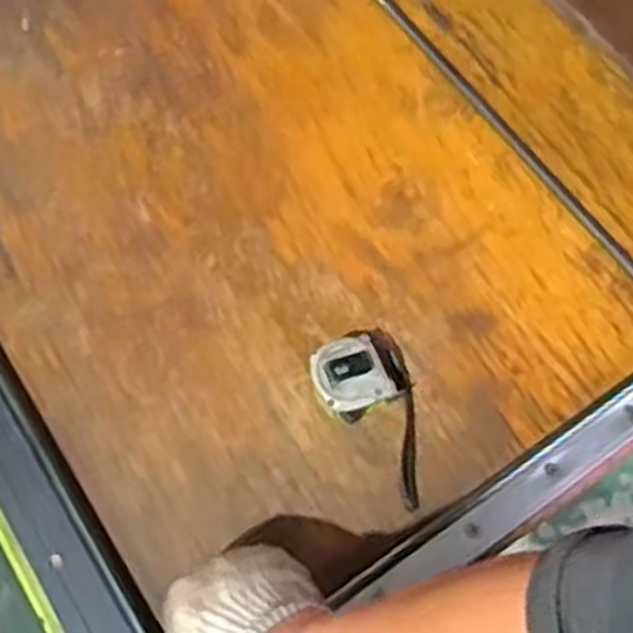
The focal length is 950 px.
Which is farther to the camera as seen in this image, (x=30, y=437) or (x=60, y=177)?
(x=60, y=177)

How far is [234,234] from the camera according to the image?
0.799 metres

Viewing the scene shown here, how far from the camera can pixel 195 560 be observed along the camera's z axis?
71.3cm

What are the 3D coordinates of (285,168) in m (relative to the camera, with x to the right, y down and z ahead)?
(-0.027, -0.129, 0.817)

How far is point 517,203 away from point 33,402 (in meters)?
0.428

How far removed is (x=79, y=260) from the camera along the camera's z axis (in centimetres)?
79.1

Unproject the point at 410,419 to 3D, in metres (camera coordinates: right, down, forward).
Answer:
(0.071, 0.078, 0.741)

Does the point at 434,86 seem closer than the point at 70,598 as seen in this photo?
No

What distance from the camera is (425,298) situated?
778 millimetres

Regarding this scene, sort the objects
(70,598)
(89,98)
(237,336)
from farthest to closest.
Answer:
(89,98), (237,336), (70,598)

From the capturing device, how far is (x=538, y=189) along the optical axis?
808 mm

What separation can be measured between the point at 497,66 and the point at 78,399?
46.8 cm

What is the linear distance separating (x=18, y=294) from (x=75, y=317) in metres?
0.054

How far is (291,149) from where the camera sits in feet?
2.701

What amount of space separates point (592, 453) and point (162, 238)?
381 mm

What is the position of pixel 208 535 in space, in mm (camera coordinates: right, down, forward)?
(-80, 160, 719)

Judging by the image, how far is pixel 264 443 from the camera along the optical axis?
2.432ft

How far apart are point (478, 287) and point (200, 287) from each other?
0.227 meters

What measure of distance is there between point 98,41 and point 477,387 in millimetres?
465

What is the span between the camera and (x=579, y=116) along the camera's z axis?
2.731 feet

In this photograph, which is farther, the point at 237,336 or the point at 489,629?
the point at 237,336

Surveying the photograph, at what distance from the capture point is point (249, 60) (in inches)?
33.82

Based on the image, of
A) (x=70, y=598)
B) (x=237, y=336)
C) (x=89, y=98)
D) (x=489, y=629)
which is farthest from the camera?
(x=89, y=98)
